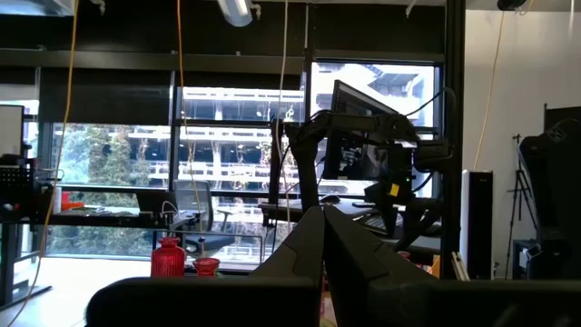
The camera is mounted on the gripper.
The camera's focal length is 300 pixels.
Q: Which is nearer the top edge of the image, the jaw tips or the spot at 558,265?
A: The jaw tips
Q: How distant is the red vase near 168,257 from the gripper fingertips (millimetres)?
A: Around 371 mm
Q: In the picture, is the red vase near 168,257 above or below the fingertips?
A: Below
